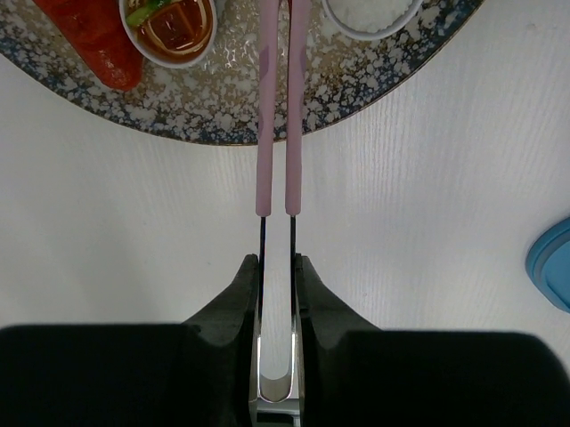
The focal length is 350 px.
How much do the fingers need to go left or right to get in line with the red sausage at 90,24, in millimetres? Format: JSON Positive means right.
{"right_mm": -84}

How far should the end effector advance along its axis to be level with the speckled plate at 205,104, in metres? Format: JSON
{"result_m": 0.086}

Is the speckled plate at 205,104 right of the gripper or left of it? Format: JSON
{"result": "left"}

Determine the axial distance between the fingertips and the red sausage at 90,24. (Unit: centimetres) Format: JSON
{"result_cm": 7.8}

